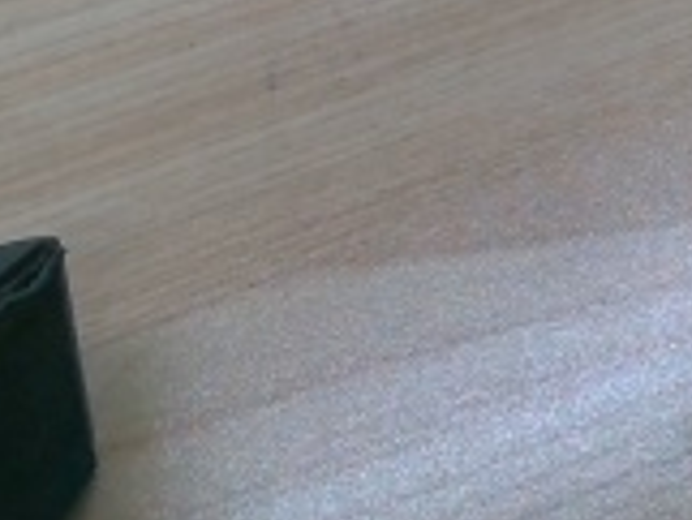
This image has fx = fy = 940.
Query: So how far away from us is the surface at <122, 234> in this picture?
(1) 110 mm
(2) 189 mm
(3) 559 mm
(4) 325 mm
Result: (1) 110 mm
Query: how far away is the surface at <238, 496> from the camera in this shot
(1) 61 mm
(2) 150 mm
(3) 96 mm
Result: (3) 96 mm
Query: From this vantage point, how far off is the surface at <337, 492>?
(1) 27 mm
(2) 50 mm
(3) 177 mm
(4) 94 mm
Result: (4) 94 mm
Query: From this vantage point, how far off is the surface at <122, 225>?
(1) 182 mm
(2) 110 mm
Result: (2) 110 mm
Query: Depth to the surface at <621, 2>, please.
(1) 53 mm
(2) 25 mm
(3) 11 mm
(4) 116 mm
Result: (4) 116 mm
Query: Estimate depth: the surface at <225, 96>.
(1) 194 mm
(2) 116 mm
Result: (2) 116 mm
Query: What distance separates the surface at <453, 143> from the camera?
(1) 110 mm
(2) 62 mm
Result: (1) 110 mm
